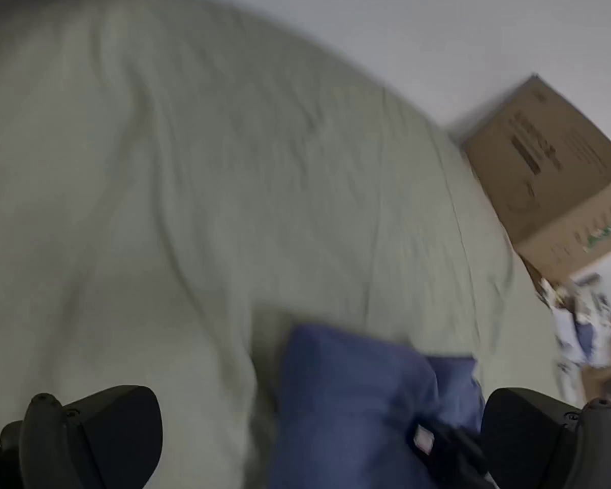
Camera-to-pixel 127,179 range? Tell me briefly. In camera coordinates, pixel 127,179 has a depth of 20.5 centimeters.
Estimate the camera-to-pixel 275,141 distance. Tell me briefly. Pixel 275,141 has a depth from the camera of 34.0 centimeters.
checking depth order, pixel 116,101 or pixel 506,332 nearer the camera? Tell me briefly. Of pixel 506,332 and pixel 116,101, the one nearer the lens is pixel 116,101.
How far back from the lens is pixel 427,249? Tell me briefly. The camera is separated from pixel 427,249 by 40.2 centimeters.
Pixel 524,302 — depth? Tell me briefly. In camera coordinates, pixel 524,302 has a depth of 58.4 centimeters.
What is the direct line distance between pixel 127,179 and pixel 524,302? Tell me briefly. The Euclidean distance from pixel 127,179 to pixel 524,302 measures 82.4 centimeters.
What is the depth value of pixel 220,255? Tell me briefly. Seen from the camera, pixel 220,255 lies at a depth of 21.9 centimeters.
